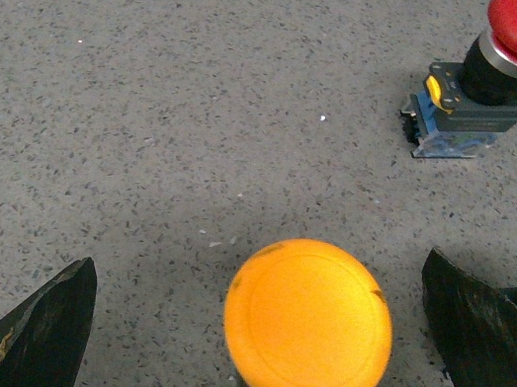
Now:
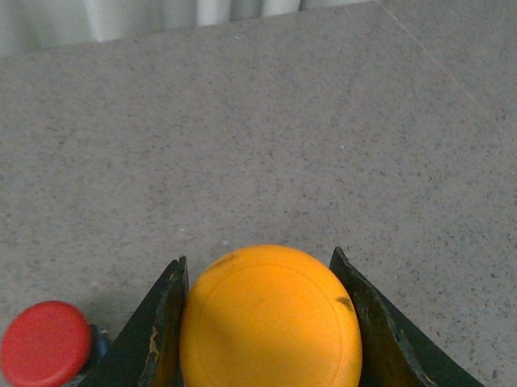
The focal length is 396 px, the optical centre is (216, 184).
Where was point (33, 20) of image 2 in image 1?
out of view
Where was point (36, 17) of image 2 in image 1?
out of view
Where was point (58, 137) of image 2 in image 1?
out of view
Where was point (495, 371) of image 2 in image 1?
out of view
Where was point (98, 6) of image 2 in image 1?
out of view
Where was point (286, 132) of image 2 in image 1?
out of view
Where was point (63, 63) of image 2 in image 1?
out of view
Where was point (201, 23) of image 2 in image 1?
out of view
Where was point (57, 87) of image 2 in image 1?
out of view
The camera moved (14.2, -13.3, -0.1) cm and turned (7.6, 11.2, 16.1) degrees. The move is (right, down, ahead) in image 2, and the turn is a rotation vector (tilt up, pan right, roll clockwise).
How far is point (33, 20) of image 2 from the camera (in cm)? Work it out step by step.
Same point in image 1: out of view, so can't triangulate
Depth by eye ≈ 37.6 cm
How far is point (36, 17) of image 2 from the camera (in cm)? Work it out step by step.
Same point in image 1: out of view, so can't triangulate
Depth by eye ≈ 37.4 cm
